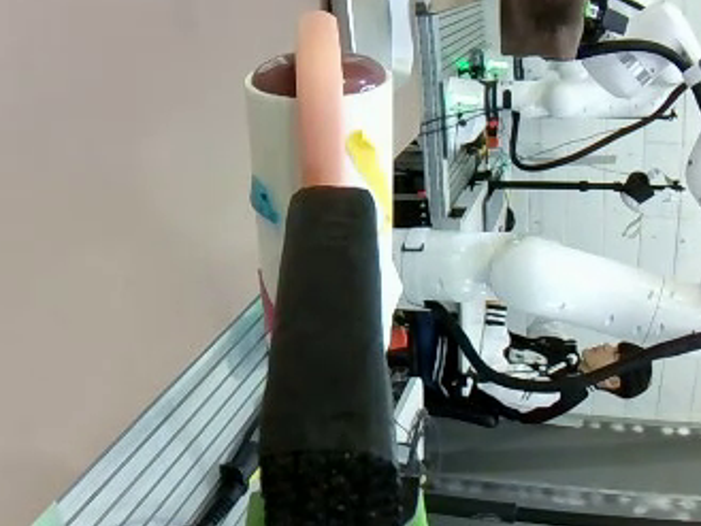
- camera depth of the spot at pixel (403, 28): 1.100 m
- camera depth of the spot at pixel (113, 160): 0.485 m
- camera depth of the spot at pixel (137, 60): 0.500 m
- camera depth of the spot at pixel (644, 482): 3.902 m
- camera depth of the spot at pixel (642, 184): 2.580 m
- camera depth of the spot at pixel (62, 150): 0.433 m
